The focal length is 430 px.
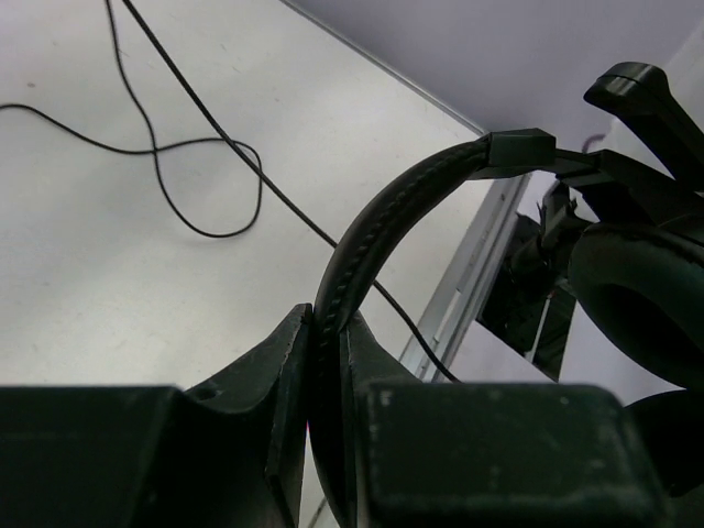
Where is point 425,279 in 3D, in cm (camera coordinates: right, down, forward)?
(9.3, 1.3, 49.4)

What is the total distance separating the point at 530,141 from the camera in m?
0.13

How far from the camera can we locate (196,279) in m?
0.41

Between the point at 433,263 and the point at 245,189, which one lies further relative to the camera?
the point at 433,263

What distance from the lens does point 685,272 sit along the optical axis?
131 millimetres

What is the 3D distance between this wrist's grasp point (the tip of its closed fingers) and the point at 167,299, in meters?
0.28

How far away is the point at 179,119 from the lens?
495 millimetres

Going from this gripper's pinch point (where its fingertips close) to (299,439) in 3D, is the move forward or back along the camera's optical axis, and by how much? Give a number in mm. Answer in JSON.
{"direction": "back", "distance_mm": 38}

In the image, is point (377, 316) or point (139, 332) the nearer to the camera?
point (139, 332)

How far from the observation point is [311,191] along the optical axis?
50.4 cm

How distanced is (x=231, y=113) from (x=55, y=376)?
34.5 centimetres

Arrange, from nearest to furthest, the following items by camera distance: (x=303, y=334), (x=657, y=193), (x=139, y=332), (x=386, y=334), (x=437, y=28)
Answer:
(x=303, y=334) → (x=657, y=193) → (x=139, y=332) → (x=386, y=334) → (x=437, y=28)

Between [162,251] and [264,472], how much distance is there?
38.3 centimetres

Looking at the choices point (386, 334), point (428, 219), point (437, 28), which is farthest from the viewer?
point (437, 28)

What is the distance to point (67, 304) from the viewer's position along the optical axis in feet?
1.18

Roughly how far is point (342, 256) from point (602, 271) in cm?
9.7

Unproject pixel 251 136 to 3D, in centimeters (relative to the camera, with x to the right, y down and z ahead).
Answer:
(-11.1, -15.7, 51.6)

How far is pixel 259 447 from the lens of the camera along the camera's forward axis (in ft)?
0.20

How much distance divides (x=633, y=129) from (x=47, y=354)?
39.8 cm

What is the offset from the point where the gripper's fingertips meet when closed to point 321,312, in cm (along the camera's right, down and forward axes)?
(-0.1, -0.4, -2.9)

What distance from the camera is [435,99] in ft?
2.23

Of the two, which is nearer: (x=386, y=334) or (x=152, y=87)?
(x=386, y=334)

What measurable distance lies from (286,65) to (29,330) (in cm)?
45.7

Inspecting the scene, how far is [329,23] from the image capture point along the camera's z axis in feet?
2.40

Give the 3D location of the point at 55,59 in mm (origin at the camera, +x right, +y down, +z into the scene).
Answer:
(-323, -233, 479)

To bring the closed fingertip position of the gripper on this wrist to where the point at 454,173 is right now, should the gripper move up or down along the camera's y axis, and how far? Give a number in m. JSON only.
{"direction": "up", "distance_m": 0.045}

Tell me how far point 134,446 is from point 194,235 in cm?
41.9
